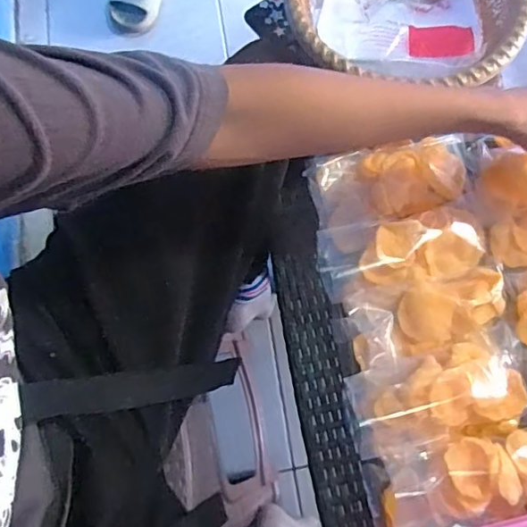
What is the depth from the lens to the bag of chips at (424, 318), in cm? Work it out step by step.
Edges: (342, 328), (505, 296)
True size parallel to the image plane ≈ 17.8 cm
Apparent size = sqrt((505 - 342)^2 + (328 - 296)^2) = 166 px
Focal length ≈ 550 px
Distance from the camera = focal length * true size / apparent size = 550 * 17.8 / 166 = 59.0 cm
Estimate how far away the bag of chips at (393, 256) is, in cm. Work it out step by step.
Edges: (320, 269), (486, 247)
True size parallel to the image plane ≈ 18.6 cm
Apparent size = sqrt((486 - 320)^2 + (269 - 247)^2) = 167 px
Distance from the camera = focal length * true size / apparent size = 550 * 18.6 / 167 = 61.3 cm
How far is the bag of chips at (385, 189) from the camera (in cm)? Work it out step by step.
Edges: (312, 199), (465, 169)
True size parallel to the image plane ≈ 18.2 cm
Apparent size = sqrt((465 - 312)^2 + (199 - 169)^2) = 156 px
Distance from the camera = focal length * true size / apparent size = 550 * 18.2 / 156 = 64.2 cm
